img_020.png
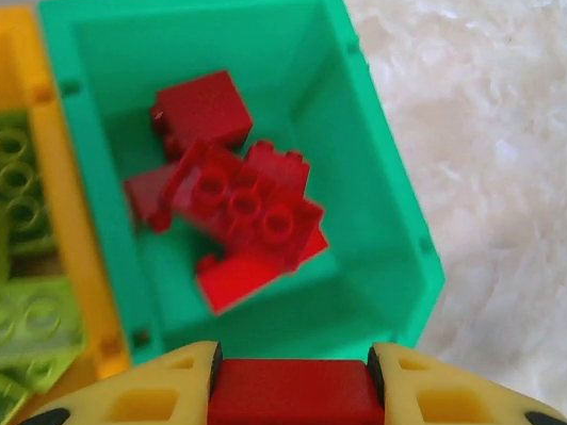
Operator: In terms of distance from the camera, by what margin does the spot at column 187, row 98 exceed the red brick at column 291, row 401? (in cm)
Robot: 13.6
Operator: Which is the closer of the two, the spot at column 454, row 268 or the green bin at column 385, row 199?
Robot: green bin at column 385, row 199
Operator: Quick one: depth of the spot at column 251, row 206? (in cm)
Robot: 18.0
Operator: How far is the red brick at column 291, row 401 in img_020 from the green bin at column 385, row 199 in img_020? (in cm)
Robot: 12.9
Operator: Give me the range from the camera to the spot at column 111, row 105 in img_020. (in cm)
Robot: 21.4
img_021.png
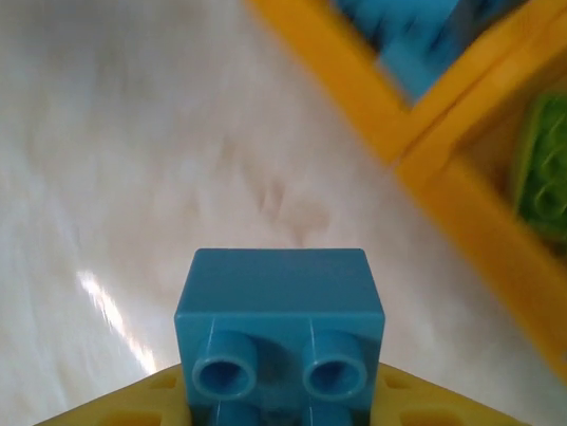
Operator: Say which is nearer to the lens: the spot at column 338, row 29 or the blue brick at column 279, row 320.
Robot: blue brick at column 279, row 320
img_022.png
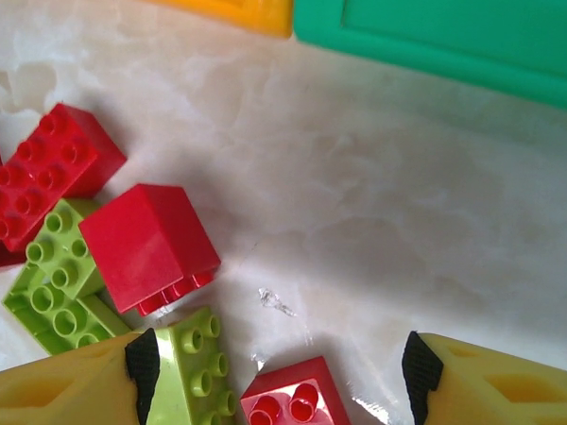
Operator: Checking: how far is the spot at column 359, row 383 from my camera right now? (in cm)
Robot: 14.6
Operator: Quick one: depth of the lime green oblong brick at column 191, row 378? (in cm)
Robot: 13.5
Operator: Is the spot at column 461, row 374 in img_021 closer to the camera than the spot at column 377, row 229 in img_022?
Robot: No.
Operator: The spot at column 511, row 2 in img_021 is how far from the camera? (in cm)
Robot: 19.1
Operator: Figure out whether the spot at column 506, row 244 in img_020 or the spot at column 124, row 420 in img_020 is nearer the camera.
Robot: spot at column 124, row 420 in img_020
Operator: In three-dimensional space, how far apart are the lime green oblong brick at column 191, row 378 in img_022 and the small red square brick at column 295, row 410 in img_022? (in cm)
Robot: 4.0
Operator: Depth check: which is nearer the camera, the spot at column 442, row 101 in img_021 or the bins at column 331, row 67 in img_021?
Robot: spot at column 442, row 101 in img_021
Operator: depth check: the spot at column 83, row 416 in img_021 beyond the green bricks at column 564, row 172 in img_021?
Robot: No.
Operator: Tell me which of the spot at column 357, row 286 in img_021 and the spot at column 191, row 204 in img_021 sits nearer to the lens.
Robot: spot at column 357, row 286 in img_021
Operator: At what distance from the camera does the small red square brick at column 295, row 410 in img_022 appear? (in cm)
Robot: 13.1
